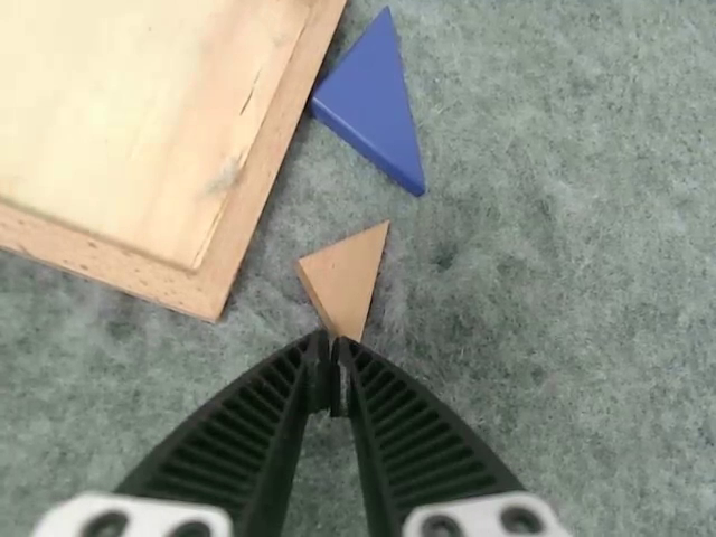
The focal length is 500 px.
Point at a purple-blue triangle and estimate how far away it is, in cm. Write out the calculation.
Position in the image: (375, 106)
Edges: (316, 118), (408, 100)
Size in the image = sqrt((408 - 316)^2 + (118 - 100)^2) = 94 px
Actual size ≈ 3.3 cm
Depth = focal length * actual size / size in the image = 500 * 3.3 / 94 = 17.6 cm
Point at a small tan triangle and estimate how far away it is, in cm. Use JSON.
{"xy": [345, 274], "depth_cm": 15.5}
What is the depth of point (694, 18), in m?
0.248
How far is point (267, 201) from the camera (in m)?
0.159
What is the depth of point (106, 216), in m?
0.139
